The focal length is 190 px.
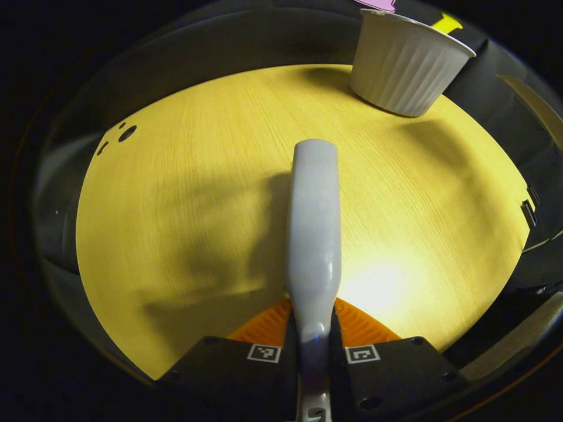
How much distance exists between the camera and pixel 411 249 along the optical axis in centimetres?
15.9

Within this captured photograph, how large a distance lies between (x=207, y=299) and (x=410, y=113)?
1.397 feet

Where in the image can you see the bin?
[406,65]

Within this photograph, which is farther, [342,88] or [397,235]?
[342,88]

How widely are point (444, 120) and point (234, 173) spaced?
0.441 metres

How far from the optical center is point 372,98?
24.1 centimetres

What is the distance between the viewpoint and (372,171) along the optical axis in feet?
0.649

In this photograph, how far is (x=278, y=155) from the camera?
0.690ft

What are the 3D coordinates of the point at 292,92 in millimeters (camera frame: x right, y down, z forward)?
(9, -237, 269)

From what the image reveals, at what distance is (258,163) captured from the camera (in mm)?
207

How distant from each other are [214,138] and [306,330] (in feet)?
0.856

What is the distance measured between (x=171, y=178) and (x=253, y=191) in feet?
0.390

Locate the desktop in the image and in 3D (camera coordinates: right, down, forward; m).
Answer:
(175, 223), at (-0.121, 0.014, 0.187)

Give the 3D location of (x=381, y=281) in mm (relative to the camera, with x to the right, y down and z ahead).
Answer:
(94, 79, 151)

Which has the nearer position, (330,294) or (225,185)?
(330,294)

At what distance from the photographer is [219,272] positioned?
16.5 centimetres

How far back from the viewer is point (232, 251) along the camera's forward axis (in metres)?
0.172

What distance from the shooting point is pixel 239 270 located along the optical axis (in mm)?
165

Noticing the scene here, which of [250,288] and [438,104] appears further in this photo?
[438,104]
